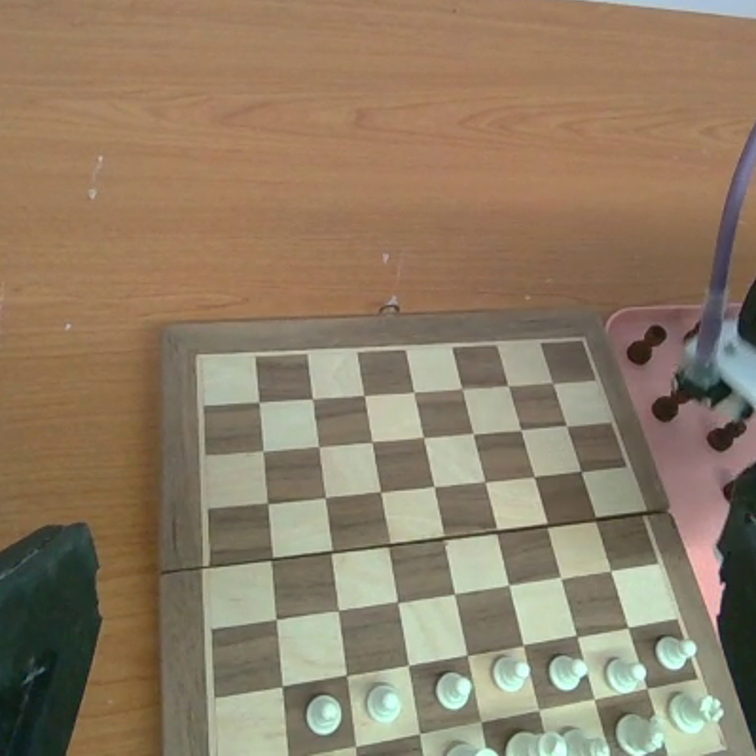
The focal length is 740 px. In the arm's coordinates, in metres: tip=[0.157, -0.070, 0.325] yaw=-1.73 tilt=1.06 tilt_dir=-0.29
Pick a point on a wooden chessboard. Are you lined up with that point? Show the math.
Wooden chessboard: pixel (406, 499)
Spot straight below the gripper: (263, 752)
Error right in the picture ≈ 0.063 m
Error up in the picture ≈ 0.120 m
Picture right, in the arm's axes = (cos(yaw), sin(yaw)) = (cos(-1.73), sin(-1.73)) = (-0.159, -0.987)
Picture up, in the arm's axes = (-sin(yaw), cos(yaw)) = (0.987, -0.159)
Move = error right × picture right + error up × picture up = 0.063 × (-0.159, -0.987) + 0.120 × (0.987, -0.159) = (0.108, -0.081) m
Target = tip + move = (0.157, -0.070) + (0.108, -0.081) = (0.265, -0.151) m
Length of the move = √(0.108² + (-0.081)²) = 0.135 m
Lined up (within 0.02 m)? 0.135 ≥ 0.02, so no
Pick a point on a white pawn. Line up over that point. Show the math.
White pawn: pixel (692, 713)
Spot straight below the gripper: (263, 752)
Error right in the picture ≈ 0.211 m
Error up in the picture ≈ 0.018 m
Picture right, in the arm's axes = (cos(yaw), sin(yaw)) = (cos(-1.73), sin(-1.73)) = (-0.159, -0.987)
Picture up, in the arm's axes = (-sin(yaw), cos(yaw)) = (0.987, -0.159)
Move = error right × picture right + error up × picture up = 0.211 × (-0.159, -0.987) + 0.018 × (0.987, -0.159) = (-0.016, -0.211) m
Target = tip + move = (0.157, -0.070) + (-0.016, -0.211) = (0.141, -0.281) m
Length of the move = √((-0.016)² + (-0.211)²) = 0.212 m
Already lined up (within 0.02 m)? 0.212 ≥ 0.02, so no
